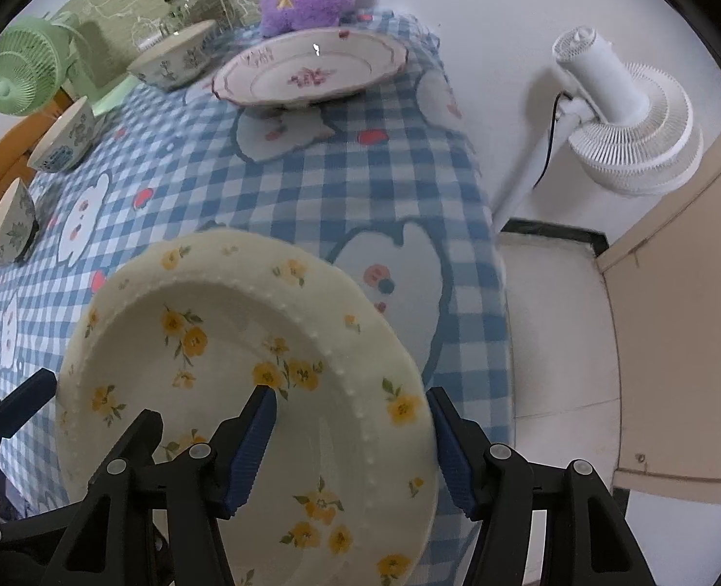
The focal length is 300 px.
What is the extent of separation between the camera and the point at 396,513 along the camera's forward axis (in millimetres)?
76

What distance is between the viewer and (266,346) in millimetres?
120

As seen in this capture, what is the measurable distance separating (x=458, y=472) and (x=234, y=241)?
0.124m

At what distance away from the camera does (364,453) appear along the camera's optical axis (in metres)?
0.086

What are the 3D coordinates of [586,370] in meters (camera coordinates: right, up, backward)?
(0.800, -0.252, -0.804)

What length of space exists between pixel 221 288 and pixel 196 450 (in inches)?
2.72

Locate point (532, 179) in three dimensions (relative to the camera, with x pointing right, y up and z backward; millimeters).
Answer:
(338, 229, -490)

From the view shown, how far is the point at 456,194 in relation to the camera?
6.90 inches

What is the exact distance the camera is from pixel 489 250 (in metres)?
0.162

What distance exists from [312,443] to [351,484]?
2.5cm

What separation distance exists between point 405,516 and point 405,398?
0.133ft

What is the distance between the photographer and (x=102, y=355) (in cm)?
11.1

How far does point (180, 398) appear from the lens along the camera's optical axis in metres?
0.119

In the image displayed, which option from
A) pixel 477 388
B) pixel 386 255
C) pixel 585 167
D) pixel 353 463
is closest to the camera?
pixel 353 463

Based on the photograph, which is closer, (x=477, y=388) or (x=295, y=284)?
(x=295, y=284)

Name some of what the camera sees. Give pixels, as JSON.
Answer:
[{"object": "white floor fan", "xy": [627, 119]}]

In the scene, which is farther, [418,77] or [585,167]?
[585,167]

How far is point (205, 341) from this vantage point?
0.413ft
